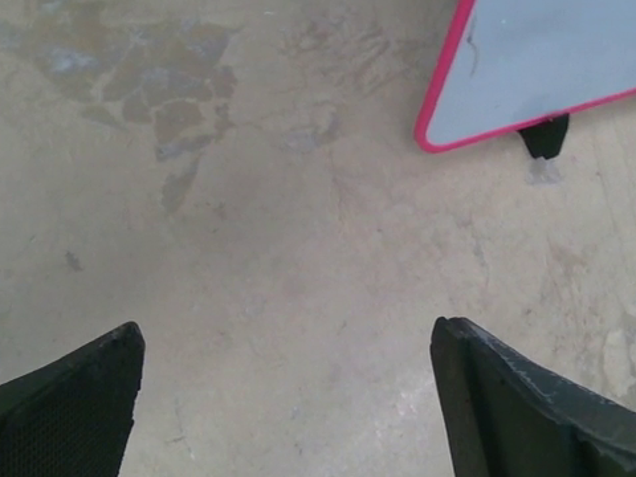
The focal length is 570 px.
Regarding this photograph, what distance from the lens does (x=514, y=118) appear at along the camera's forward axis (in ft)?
1.151

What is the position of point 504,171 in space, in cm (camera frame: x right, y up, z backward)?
(12.5, 4.5, -37.9)

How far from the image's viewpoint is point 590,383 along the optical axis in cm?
36.7

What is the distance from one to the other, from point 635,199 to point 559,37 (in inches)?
6.58

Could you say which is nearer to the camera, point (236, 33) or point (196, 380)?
point (196, 380)

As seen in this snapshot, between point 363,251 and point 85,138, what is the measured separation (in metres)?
0.164

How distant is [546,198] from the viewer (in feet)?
1.265

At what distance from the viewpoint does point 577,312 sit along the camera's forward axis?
0.375m

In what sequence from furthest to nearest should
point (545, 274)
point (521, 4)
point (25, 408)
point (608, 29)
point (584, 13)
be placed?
1. point (545, 274)
2. point (608, 29)
3. point (584, 13)
4. point (521, 4)
5. point (25, 408)

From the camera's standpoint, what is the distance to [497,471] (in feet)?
0.391

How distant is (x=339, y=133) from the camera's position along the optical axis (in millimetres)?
345

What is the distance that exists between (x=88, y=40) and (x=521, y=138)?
0.916 feet

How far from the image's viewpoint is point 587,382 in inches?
14.43

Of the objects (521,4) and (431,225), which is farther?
(431,225)

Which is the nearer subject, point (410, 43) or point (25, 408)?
point (25, 408)

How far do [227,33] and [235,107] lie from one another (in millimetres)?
47

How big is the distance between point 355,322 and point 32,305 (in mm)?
167

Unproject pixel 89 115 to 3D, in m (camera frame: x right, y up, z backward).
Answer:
(-0.120, 0.065, -0.301)

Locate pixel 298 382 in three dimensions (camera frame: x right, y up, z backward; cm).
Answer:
(-1.0, -7.7, -30.8)

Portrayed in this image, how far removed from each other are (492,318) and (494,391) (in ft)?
0.816

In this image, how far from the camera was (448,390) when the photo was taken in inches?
5.92

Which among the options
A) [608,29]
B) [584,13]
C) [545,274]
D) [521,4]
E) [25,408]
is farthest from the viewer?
[545,274]

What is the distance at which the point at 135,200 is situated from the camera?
11.81 inches
